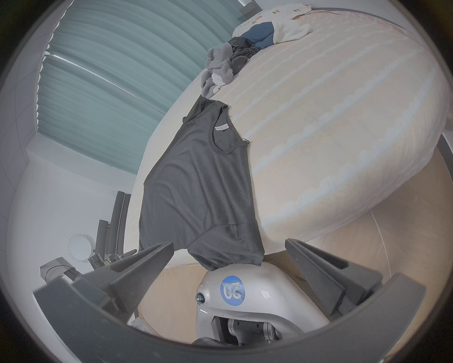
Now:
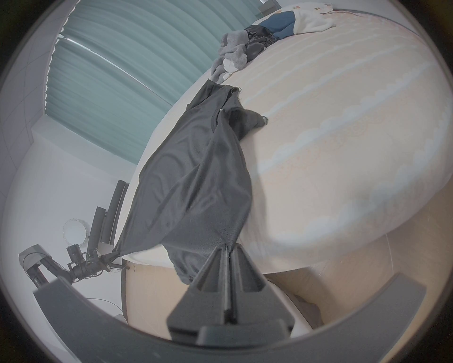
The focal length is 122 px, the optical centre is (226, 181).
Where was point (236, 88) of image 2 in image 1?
[226, 106]
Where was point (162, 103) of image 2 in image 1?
[154, 112]
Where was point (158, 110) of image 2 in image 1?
[151, 119]
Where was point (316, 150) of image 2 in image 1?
[282, 160]
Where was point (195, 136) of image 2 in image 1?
[196, 149]
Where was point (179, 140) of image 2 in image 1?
[181, 152]
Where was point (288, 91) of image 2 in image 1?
[267, 111]
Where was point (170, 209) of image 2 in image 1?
[183, 210]
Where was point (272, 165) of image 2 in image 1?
[255, 171]
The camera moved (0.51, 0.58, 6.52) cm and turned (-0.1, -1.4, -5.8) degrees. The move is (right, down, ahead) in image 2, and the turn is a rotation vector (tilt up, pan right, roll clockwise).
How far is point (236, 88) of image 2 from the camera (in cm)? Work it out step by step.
Same point in image 1: (226, 106)
Lens distortion: too large to triangulate
Depth by eye ≈ 24.5 cm
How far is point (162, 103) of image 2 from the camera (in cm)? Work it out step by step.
Same point in image 1: (154, 112)
Lens distortion: too large to triangulate
Depth by eye ≈ 140.3 cm
